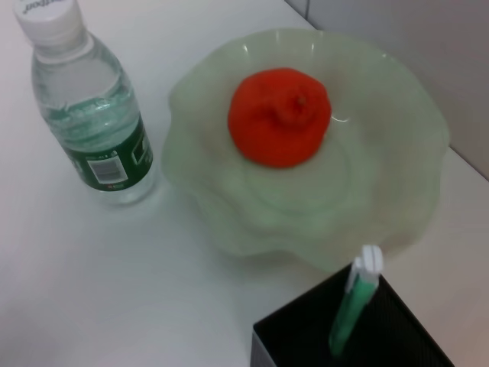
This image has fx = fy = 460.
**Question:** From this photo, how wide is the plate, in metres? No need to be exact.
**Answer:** 0.20 meters

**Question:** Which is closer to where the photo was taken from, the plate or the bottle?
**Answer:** the bottle

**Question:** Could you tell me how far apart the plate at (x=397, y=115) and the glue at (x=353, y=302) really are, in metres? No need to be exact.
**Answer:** 0.19 meters

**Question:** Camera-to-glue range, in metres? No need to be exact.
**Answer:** 0.24 meters

